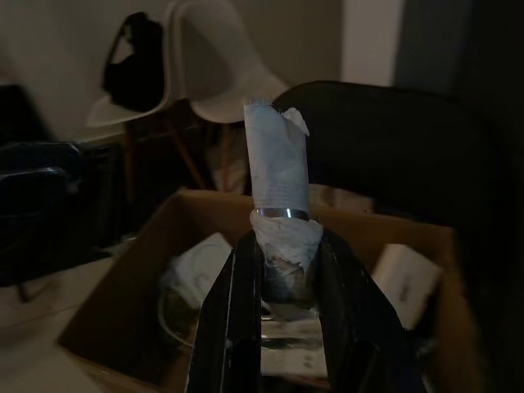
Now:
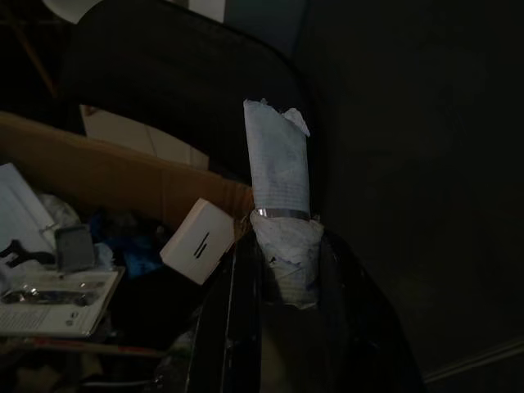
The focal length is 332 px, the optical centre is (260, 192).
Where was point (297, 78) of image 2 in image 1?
[478, 120]
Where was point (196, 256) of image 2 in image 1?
[401, 300]
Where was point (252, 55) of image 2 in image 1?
[427, 109]
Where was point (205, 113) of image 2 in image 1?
[385, 167]
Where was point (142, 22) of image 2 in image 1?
[319, 103]
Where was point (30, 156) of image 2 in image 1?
[234, 224]
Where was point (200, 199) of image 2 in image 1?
[392, 244]
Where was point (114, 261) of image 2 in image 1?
hidden
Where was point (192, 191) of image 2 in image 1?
[381, 239]
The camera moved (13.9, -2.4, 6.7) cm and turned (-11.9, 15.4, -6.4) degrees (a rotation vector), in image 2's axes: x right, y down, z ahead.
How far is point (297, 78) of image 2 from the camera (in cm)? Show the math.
Match in image 1: (478, 120)
Lens distortion: small
Without the rotation = (478, 120) rotated by (11.9, -15.4, 6.4) degrees = (385, 77)
Parallax in x = 385 − 297 = 88 px
Pixels from centre = 385 − 260 = 125 px
Depth = (focal length × move right − pixels from centre × move ahead) ÷ parallax = (332 × 13.9 − 125 × 6.7) ÷ 88 = (4614.8 − 837.5) ÷ 88 = 3777.3 ÷ 88 = 42.9 cm
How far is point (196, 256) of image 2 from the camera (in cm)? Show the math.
Match in image 1: (401, 300)
Lens distortion: small
Without the rotation = (401, 300) rotated by (11.9, -15.4, 6.4) degrees = (293, 231)
Parallax in x = 293 − 196 = 97 px
Pixels from centre = 293 − 260 = 33 px
Depth = (focal length × move right − pixels from centre × move ahead) ÷ parallax = (332 × 13.9 − 33 × 6.7) ÷ 97 = (4614.8 − 221.1) ÷ 97 = 4393.7 ÷ 97 = 45.3 cm
